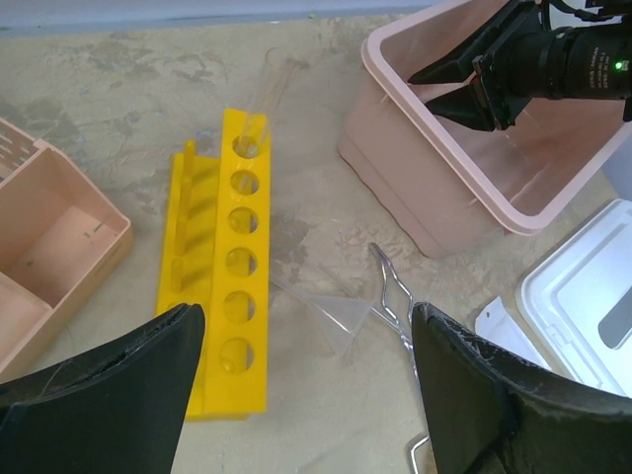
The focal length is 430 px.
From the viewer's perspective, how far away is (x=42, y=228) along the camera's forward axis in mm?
341

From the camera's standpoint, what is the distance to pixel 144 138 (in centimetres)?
41.0

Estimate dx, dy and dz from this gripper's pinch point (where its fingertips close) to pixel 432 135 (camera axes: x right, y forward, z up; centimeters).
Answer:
(9.5, 18.3, 10.6)

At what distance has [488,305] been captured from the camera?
449 mm

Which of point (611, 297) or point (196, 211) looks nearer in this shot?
point (196, 211)

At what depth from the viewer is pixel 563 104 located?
50.1 centimetres

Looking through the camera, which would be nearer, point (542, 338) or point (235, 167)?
point (235, 167)

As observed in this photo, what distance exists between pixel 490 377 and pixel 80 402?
7.5cm

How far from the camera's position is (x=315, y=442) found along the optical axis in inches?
13.80

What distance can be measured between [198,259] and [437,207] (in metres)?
0.215

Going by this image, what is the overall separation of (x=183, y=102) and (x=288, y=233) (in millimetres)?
175

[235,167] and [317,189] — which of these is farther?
[317,189]

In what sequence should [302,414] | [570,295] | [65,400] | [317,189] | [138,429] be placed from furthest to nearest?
[570,295] → [317,189] → [302,414] → [138,429] → [65,400]

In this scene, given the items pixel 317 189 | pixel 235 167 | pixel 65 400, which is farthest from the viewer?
pixel 317 189

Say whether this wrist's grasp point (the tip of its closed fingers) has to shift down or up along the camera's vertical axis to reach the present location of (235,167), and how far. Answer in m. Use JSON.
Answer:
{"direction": "up", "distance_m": 0.079}

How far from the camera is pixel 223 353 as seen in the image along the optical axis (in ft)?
0.885

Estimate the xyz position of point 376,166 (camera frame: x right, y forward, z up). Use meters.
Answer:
(0.061, 0.423, 0.070)

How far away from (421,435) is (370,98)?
306 millimetres

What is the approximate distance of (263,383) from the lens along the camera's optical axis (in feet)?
0.875

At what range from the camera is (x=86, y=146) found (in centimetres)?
38.9

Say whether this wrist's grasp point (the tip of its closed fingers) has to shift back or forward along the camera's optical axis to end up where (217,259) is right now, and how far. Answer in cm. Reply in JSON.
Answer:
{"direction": "forward", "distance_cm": 14.3}

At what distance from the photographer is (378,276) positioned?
0.430 metres

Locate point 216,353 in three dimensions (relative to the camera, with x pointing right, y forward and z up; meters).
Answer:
(-0.062, 0.266, -0.073)

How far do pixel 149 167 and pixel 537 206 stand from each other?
0.356 meters

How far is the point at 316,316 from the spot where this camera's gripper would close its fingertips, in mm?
250

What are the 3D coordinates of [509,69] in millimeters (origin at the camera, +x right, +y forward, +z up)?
(172, 372, 149)

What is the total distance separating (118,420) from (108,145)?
1.192ft
